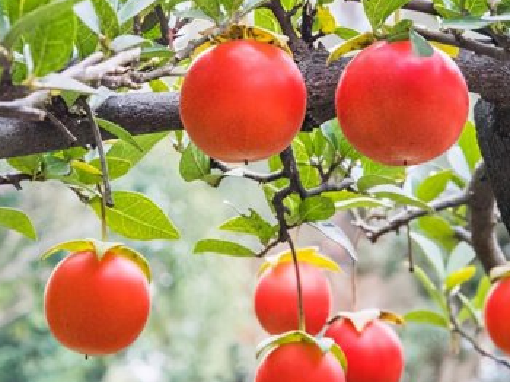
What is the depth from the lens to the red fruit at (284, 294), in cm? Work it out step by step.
Edges: (253, 298), (331, 298)
Physical size parallel to the image plane ≈ 2.1 cm
Size in the image = 331 - 253 = 78 px
Focal length ≈ 3600 px
Depth = focal length · physical size / size in the image = 3600 · 2.1 / 78 = 96.9 cm
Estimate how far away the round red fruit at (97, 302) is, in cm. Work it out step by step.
Edges: (43, 302), (151, 302)
Physical size parallel to the image plane ≈ 2.7 cm
Size in the image = 151 - 43 = 108 px
Depth = focal length · physical size / size in the image = 3600 · 2.7 / 108 = 90.0 cm
